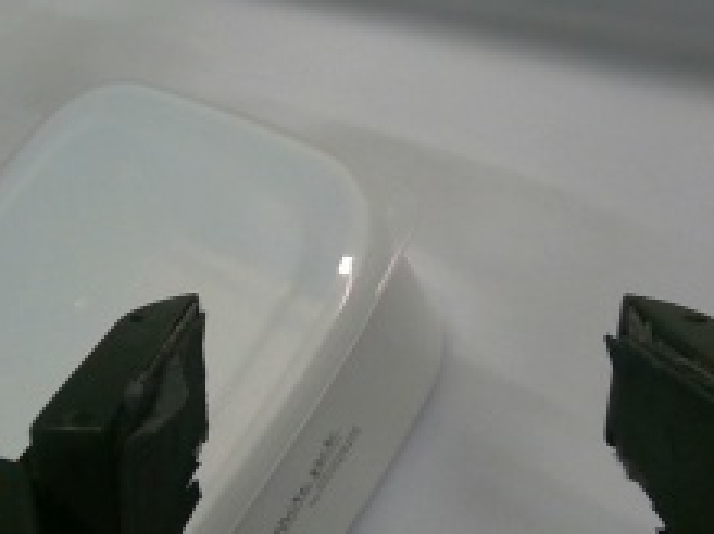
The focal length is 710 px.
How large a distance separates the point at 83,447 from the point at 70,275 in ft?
0.362

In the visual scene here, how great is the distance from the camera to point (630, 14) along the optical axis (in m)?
0.215

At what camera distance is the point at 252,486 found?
0.410 ft

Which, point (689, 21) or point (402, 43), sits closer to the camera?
point (689, 21)

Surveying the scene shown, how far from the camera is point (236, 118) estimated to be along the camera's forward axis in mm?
165

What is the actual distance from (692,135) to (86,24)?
0.918 ft

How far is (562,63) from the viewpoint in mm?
217

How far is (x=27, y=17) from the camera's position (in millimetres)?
372

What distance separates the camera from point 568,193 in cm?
19.5

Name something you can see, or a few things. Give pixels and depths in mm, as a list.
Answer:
- white table [702, 161]: 184 mm
- lidded white plastic container [148, 258]: 157 mm

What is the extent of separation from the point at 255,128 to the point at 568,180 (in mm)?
89

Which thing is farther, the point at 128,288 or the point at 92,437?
the point at 128,288

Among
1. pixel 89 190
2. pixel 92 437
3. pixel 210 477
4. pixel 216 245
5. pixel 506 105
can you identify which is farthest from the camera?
pixel 506 105

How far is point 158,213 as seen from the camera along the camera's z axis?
0.534ft

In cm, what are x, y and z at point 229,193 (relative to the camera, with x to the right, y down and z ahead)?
(-2.8, -1.6, 15.5)

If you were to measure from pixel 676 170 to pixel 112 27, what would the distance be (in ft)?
0.854

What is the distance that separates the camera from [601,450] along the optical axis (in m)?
0.160

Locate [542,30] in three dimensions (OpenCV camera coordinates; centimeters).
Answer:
(5.8, -7.3, 22.6)
